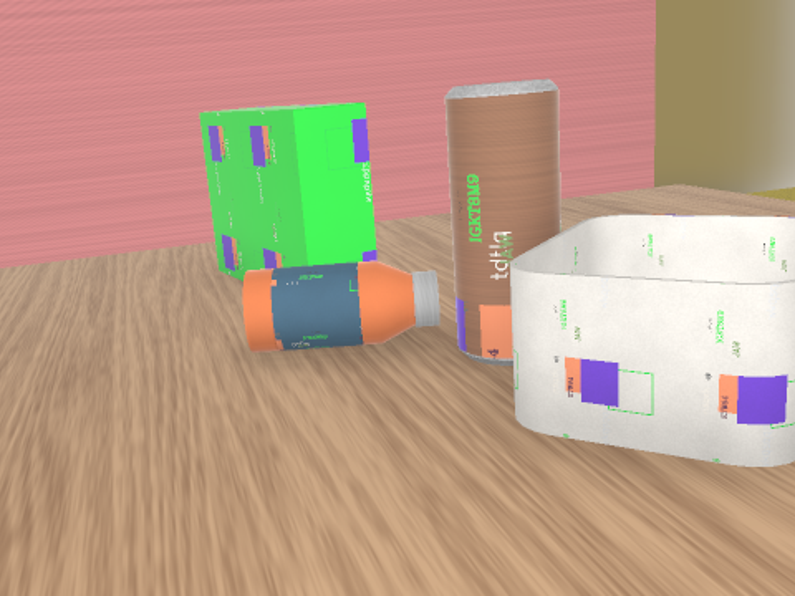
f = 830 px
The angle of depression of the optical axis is 15 deg.
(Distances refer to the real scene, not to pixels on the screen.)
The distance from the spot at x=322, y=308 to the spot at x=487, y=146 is 121 millimetres.
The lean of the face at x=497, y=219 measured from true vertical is 0 deg.
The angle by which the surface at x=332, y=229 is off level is 90 deg.
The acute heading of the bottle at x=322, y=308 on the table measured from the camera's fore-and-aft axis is 89 deg.
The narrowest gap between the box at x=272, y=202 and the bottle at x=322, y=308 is 48 millimetres.
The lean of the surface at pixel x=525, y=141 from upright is 0 deg.
